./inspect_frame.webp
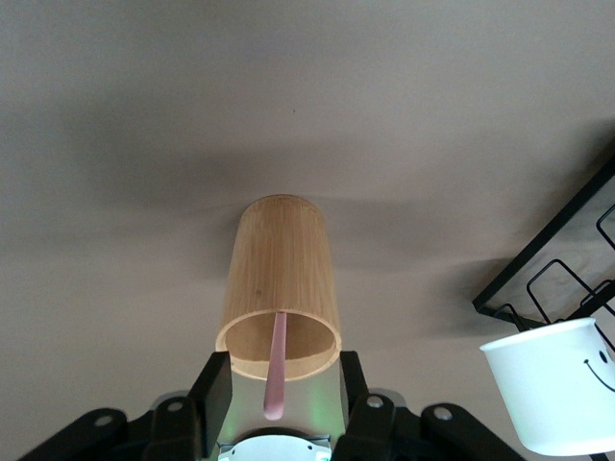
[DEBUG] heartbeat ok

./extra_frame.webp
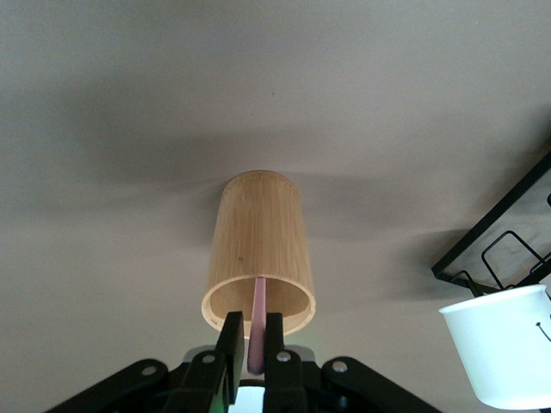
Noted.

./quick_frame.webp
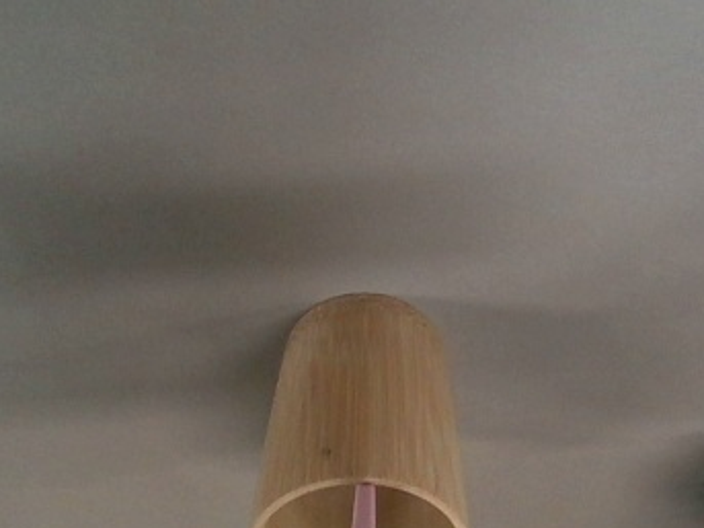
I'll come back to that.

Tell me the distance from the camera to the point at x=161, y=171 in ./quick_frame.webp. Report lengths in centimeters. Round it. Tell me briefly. Looks like 35 centimetres.
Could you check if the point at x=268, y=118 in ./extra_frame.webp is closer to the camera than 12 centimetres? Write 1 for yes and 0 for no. 0
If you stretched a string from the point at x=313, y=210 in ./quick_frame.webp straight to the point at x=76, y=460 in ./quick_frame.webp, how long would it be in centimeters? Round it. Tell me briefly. I'd say 20 centimetres.
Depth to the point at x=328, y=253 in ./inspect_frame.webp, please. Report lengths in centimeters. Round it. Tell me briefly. Estimated at 30 centimetres.
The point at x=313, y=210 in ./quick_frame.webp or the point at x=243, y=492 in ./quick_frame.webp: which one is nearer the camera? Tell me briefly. The point at x=313, y=210 in ./quick_frame.webp is closer.
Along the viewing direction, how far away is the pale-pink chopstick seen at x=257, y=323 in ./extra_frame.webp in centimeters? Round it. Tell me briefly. The depth is 15 centimetres.
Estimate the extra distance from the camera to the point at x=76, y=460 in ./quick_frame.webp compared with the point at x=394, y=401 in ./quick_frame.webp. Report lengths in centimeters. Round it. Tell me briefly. Estimated 13 centimetres.
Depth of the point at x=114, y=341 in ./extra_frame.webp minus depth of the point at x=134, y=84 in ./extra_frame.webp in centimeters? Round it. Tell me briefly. The point at x=114, y=341 in ./extra_frame.webp sits 23 centimetres further back.
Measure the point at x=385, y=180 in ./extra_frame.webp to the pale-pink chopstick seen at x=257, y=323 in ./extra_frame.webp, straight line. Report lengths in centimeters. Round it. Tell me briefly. It comes to 22 centimetres.
